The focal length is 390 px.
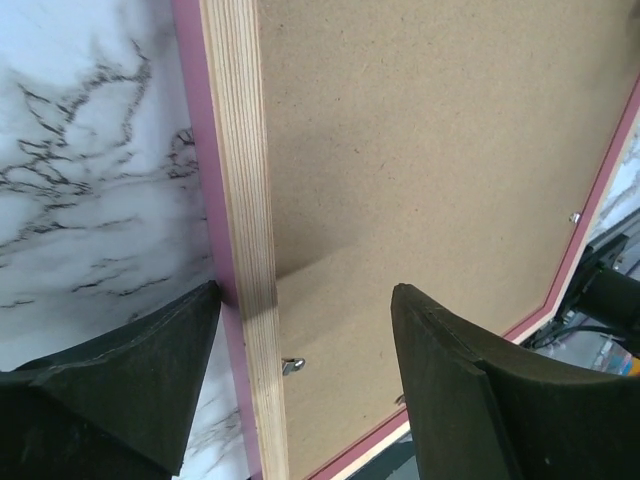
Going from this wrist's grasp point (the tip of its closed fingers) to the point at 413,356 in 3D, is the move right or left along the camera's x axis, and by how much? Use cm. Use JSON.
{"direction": "right", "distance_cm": 3.4}

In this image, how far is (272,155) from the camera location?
13.7cm

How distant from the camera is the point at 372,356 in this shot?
0.786ft

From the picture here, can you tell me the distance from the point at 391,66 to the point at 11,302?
0.150 meters

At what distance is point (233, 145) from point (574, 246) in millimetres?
375

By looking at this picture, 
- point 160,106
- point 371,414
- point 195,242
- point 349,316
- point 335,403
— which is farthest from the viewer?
point 371,414

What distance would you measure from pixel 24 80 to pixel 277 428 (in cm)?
16.9

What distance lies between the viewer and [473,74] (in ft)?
0.596

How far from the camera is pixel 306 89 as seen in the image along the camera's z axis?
13.4 centimetres

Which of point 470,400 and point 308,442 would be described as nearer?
point 470,400

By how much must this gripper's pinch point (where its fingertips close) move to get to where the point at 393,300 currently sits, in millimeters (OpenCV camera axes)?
(35, 3, 7)

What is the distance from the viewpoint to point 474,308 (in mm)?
303

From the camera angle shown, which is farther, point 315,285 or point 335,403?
point 335,403

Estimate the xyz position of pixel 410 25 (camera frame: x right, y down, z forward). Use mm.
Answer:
(33, -83, 148)

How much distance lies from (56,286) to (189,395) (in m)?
0.052

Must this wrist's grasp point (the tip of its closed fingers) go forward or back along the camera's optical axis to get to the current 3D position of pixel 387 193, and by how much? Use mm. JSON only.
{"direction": "forward", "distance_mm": 33}

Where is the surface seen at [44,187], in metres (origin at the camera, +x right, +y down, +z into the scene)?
(-0.075, -0.015, 0.104)

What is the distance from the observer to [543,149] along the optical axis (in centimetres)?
25.7

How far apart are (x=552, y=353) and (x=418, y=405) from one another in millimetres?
519

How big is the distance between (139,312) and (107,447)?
0.070 metres

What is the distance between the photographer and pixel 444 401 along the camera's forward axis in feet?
0.300

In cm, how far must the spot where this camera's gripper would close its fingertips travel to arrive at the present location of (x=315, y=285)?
3.1

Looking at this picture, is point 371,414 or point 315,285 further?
point 371,414

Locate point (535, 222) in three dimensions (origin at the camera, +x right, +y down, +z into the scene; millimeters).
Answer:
(166, -17, 303)

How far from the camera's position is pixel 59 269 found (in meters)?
0.115

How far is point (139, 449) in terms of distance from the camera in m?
0.086

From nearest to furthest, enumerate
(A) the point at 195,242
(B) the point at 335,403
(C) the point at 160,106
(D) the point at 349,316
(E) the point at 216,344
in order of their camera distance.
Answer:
(C) the point at 160,106, (A) the point at 195,242, (E) the point at 216,344, (D) the point at 349,316, (B) the point at 335,403
